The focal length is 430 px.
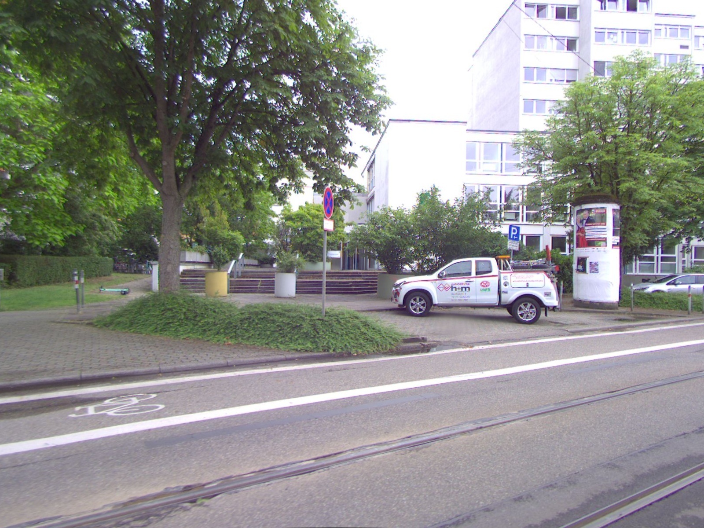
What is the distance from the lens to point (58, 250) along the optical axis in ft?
69.8

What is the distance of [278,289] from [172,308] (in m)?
8.69

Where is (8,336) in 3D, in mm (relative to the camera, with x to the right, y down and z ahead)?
(-6193, 1257, 7601)

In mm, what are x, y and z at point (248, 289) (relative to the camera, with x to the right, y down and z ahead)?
(-4809, 1121, 19875)

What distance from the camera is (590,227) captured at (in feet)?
55.2

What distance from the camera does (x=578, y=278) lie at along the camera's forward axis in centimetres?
1709

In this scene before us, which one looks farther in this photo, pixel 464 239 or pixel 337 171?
pixel 464 239

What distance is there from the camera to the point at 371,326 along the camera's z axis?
8708 millimetres

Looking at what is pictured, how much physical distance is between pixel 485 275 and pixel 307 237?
46.6 feet

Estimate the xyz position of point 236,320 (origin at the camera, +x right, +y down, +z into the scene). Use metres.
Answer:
(-2.30, 1.09, 8.57)

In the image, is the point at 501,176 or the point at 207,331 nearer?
the point at 207,331

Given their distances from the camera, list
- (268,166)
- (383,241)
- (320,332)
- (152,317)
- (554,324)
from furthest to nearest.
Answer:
(383,241), (268,166), (554,324), (152,317), (320,332)

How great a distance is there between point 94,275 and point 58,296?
10.6 meters

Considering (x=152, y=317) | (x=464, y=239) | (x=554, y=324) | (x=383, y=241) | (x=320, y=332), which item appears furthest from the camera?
(x=464, y=239)

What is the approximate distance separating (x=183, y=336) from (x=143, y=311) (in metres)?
1.57

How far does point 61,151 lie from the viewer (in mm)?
11378

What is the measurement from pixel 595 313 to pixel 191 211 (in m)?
27.7

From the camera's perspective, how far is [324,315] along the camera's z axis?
834 cm

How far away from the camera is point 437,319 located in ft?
40.0

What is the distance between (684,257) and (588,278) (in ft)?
118

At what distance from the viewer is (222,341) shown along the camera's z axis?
26.4ft

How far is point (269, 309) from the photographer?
342 inches

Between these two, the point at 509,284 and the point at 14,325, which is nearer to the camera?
the point at 14,325
